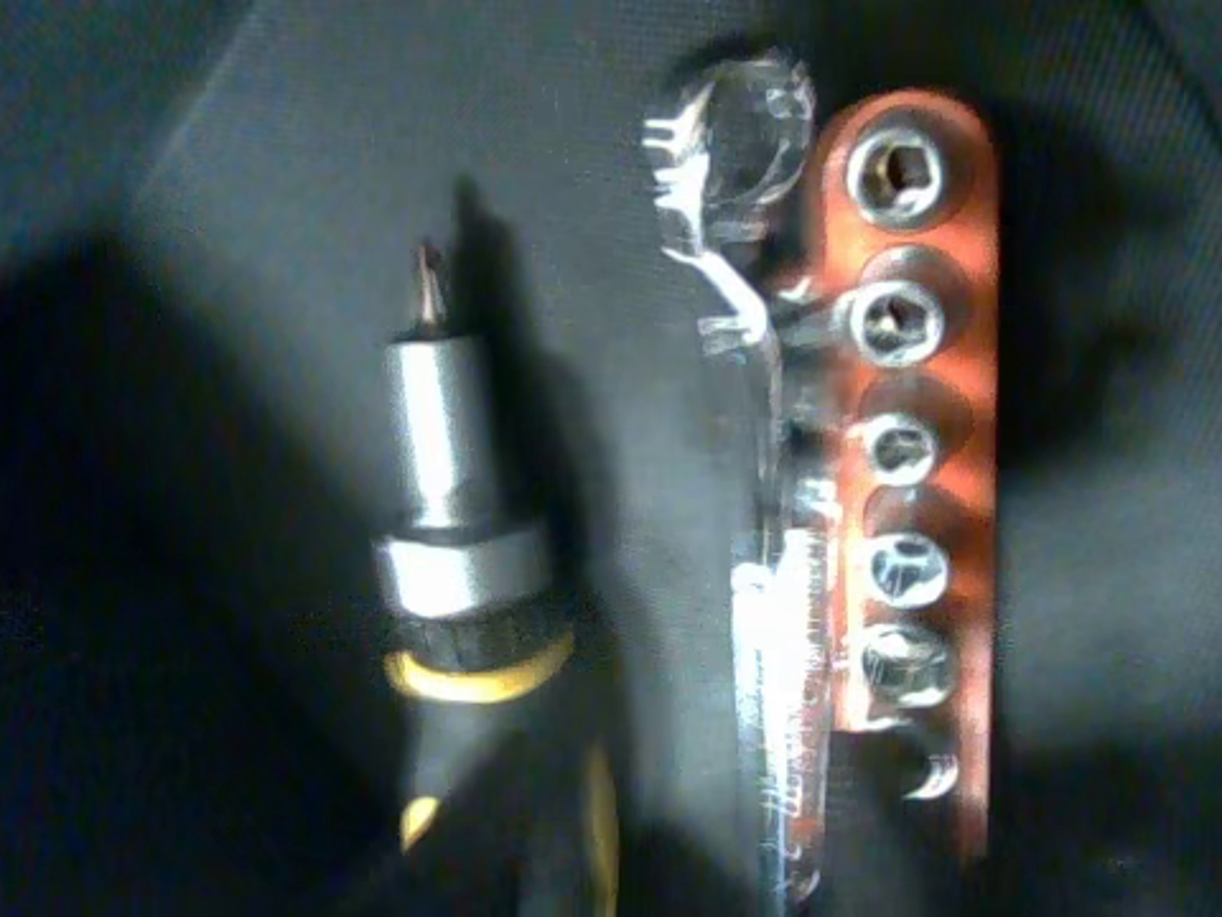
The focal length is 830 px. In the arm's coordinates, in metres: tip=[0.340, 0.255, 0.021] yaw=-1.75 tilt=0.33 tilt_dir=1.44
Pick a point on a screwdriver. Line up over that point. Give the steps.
Screwdriver: at (477, 602)
Spot straight below the gripper: (749, 622)
Error right in the image ≈ -0.034 m
Error up in the image ≈ 0.006 m
Image right, in the arm's axes = (cos(yaw), sin(yaw)) = (cos(-1.75), sin(-1.75)) = (-0.178, -0.984)
Image up, in the arm's axes = (-sin(yaw), cos(yaw)) = (0.984, -0.178)
Move = error right × image right + error up × image up = -0.034 × (-0.178, -0.984) + 0.006 × (0.984, -0.178) = (0.012, 0.032) m
Target = tip + move = (0.340, 0.255) + (0.012, 0.032) = (0.352, 0.287) m
Distance to move = √(0.012² + 0.032²) = 0.034 m
Lined up already (within 0.02 m)? 0.034 ≥ 0.02, so no
